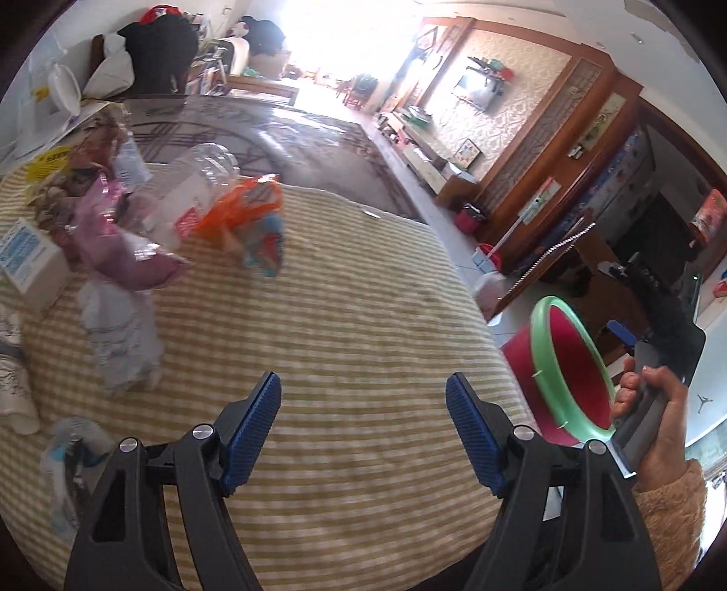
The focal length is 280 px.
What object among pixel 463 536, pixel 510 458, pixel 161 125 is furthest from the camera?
pixel 161 125

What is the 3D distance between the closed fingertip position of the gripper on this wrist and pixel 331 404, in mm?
74

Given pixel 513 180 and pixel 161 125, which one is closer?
pixel 161 125

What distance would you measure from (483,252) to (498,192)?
2.188ft

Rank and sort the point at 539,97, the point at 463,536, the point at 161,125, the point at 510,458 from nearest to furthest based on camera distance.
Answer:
1. the point at 510,458
2. the point at 463,536
3. the point at 161,125
4. the point at 539,97

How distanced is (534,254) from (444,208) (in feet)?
3.191

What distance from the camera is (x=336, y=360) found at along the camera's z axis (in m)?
0.214

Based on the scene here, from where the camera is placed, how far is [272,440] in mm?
157

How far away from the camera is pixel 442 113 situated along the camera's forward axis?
286.6 centimetres

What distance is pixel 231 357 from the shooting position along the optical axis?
0.178 metres

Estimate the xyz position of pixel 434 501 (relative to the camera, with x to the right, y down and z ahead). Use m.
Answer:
(0.054, 0.149, 0.170)

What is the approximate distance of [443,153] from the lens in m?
2.633

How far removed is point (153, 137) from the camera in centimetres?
29.1

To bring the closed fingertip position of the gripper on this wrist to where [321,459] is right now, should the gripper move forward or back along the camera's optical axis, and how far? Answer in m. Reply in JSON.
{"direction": "forward", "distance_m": 0.032}

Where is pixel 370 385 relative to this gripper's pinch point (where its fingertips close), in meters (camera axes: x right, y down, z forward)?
(0.005, 0.028, 0.083)

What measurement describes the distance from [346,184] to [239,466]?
1.344ft

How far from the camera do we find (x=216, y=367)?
169mm

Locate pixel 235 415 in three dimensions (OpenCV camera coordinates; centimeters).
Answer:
(-4.2, 3.6, 7.9)

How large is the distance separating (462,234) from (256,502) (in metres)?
2.522

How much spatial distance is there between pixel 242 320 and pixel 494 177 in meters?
2.746

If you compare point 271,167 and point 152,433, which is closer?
point 152,433

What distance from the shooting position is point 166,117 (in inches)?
13.50

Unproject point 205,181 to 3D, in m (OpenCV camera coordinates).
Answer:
(-0.124, -0.098, 0.178)

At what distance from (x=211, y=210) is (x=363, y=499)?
0.247 meters

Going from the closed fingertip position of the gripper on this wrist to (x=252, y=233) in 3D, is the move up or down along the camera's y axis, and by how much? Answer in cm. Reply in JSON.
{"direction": "up", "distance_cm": 9.2}

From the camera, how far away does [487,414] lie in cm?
8.2
